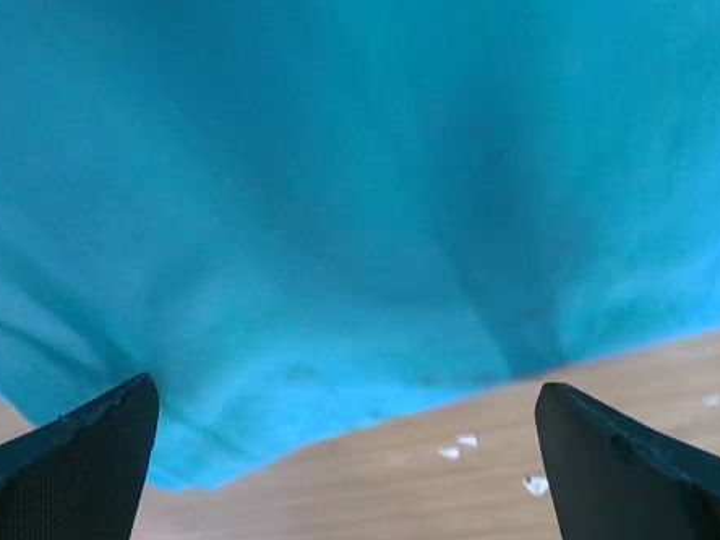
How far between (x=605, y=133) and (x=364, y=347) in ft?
0.240

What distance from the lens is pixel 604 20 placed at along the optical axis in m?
0.082

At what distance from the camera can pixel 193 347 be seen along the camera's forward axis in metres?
0.149

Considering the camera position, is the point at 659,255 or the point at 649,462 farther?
the point at 659,255

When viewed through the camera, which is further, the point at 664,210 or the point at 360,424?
the point at 360,424

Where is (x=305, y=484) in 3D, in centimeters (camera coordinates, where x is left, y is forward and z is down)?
(1.9, 21.7, 7.4)

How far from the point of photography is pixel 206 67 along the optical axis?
0.294ft

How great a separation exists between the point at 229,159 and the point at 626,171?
0.063m

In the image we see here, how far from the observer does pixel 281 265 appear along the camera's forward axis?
12.3 cm

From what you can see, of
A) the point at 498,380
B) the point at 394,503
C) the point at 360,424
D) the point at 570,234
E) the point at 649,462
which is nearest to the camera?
the point at 649,462

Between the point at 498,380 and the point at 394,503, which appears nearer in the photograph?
the point at 498,380

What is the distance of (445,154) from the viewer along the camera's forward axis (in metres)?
0.100

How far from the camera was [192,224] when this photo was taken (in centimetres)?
11.5

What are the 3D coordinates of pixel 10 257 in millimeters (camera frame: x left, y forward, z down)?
(69, 125, -2)

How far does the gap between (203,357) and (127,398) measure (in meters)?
0.027

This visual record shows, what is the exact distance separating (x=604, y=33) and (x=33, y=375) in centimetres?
14.7

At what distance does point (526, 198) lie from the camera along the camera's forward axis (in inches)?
4.17

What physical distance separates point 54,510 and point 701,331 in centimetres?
12.8

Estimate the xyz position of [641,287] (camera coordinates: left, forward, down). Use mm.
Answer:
(-55, 125, 4)

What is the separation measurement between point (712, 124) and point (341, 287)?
0.070 meters

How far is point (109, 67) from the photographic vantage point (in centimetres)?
9.0

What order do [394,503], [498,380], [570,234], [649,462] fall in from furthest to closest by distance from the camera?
[394,503]
[498,380]
[570,234]
[649,462]

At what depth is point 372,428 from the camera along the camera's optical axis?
181mm
